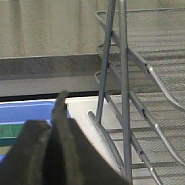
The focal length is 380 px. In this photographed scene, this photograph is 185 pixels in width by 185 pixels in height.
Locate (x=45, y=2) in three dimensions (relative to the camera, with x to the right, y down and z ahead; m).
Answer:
(-0.156, -0.303, 1.247)

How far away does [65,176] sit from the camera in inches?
3.42

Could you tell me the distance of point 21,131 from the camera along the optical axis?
0.364 ft

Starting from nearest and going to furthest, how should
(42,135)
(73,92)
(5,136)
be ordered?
(42,135)
(5,136)
(73,92)

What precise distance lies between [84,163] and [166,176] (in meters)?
0.473

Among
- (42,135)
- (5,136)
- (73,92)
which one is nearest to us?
(42,135)

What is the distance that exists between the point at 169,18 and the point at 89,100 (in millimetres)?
225

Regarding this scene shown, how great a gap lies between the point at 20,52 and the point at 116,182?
697mm

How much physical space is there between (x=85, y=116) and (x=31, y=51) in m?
0.176

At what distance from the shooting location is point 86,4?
122.5cm

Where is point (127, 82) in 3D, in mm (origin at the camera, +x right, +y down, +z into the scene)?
(44, -14, 488)

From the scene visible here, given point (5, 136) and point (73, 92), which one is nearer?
point (5, 136)

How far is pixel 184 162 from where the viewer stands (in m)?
0.413

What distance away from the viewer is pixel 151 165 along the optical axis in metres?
0.472

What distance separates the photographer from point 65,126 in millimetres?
112

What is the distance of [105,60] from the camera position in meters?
0.594

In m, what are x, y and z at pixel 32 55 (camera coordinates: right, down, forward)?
(-0.119, -0.072, 0.744)

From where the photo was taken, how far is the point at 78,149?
97 millimetres

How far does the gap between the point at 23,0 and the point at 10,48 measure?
0.535 metres

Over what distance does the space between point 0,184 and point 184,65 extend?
1.736 feet

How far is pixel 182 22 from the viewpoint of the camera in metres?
0.729
